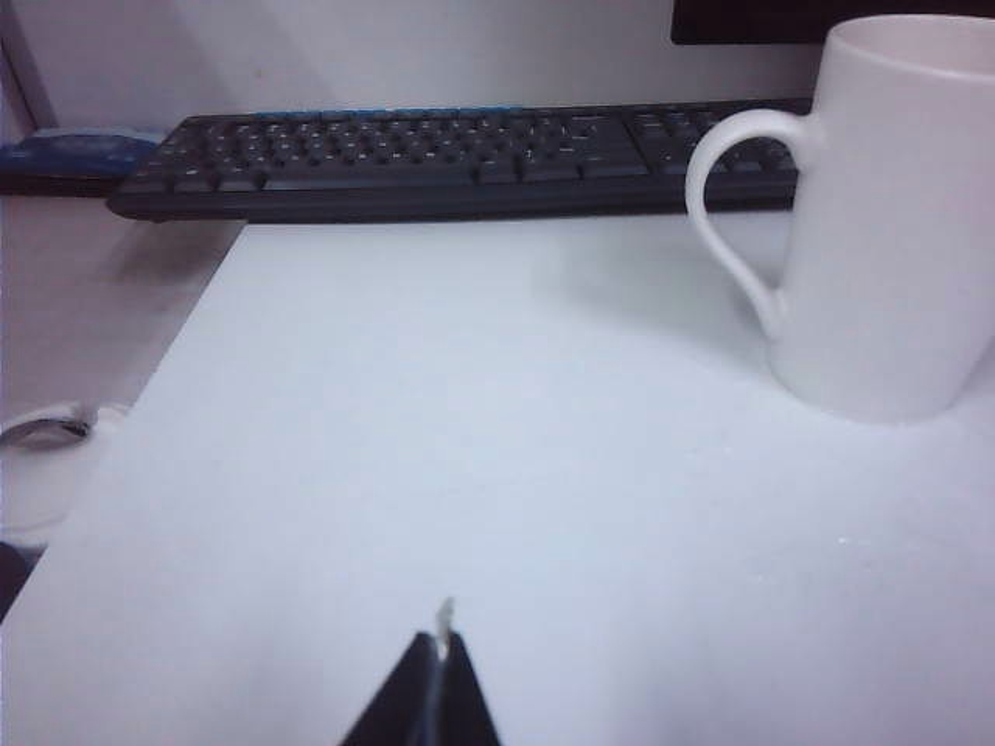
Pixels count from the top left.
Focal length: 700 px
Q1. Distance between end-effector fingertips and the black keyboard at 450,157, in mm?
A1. About 350 mm.

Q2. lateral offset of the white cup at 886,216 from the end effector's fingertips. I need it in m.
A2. Right 0.123 m.

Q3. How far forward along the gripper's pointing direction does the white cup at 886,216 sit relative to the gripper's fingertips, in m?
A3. About 0.150 m.

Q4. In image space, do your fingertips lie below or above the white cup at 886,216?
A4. Below.

